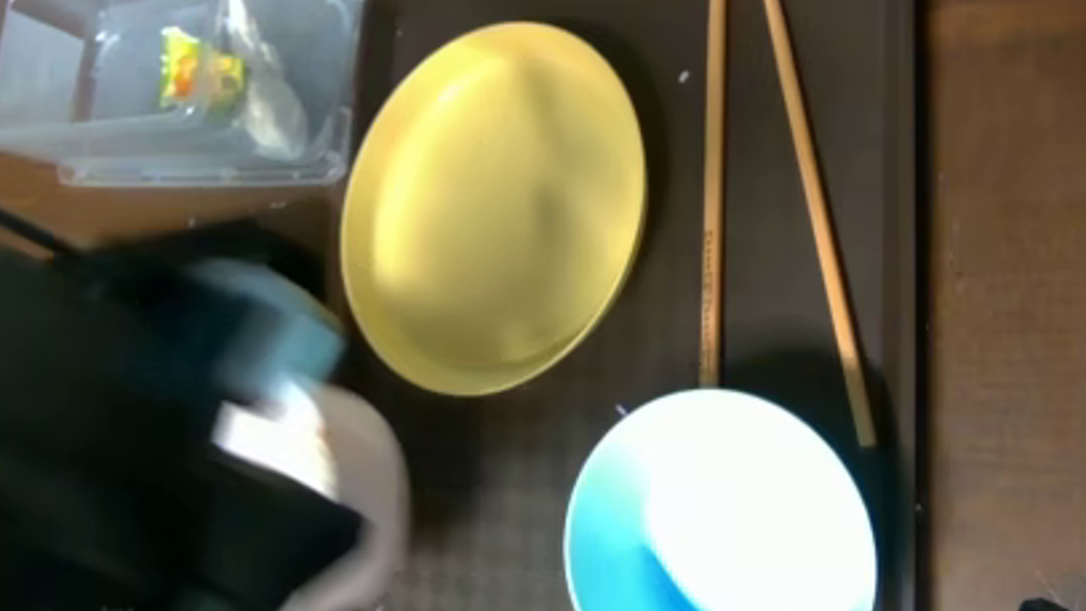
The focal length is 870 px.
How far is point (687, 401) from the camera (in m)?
0.326
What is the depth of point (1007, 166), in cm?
31.6
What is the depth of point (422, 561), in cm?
44.3
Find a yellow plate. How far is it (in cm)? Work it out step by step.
Position in the image: (492, 225)
Endpoints: (493, 28), (493, 390)
Size in the image = 390 − 28 = 362 px
Real size ≈ 18.1 cm
Distance = focal length × real size / size in the image = 870 × 18.1 / 362 = 43.5 cm
